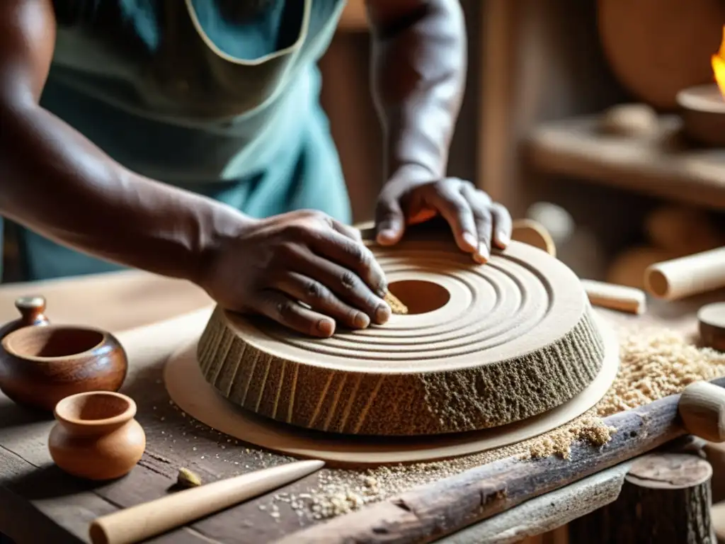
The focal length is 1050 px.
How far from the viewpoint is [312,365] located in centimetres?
125

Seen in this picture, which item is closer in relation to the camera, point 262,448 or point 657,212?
point 262,448

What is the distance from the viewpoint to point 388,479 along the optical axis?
119 cm

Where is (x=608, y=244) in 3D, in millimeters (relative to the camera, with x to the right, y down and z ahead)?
(776, -88, 3320)

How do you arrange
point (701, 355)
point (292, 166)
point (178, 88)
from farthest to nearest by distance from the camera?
point (292, 166), point (178, 88), point (701, 355)

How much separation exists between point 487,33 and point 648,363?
1.71 metres

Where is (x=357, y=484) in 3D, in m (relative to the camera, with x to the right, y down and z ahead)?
(-0.01, 0.24, 1.18)

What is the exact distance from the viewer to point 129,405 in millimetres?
1196

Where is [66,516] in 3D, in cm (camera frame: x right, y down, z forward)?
(-32, 26, 113)

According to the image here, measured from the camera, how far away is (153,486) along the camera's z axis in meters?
1.19

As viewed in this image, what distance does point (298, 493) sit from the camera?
1165mm

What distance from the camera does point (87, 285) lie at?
2146mm

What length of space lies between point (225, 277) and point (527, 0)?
1.88m

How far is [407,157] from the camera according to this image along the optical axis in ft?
5.88

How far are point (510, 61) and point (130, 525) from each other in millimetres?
2221

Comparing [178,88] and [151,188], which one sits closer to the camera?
[151,188]

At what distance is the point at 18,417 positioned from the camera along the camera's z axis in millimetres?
1383

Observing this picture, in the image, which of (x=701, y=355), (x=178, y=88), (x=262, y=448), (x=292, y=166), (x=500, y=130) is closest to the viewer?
(x=262, y=448)

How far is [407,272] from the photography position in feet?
5.10

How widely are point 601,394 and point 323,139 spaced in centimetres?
106

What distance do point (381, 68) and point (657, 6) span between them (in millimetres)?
1264

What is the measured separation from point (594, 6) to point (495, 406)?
7.20 feet

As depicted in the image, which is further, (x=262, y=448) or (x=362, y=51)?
(x=362, y=51)
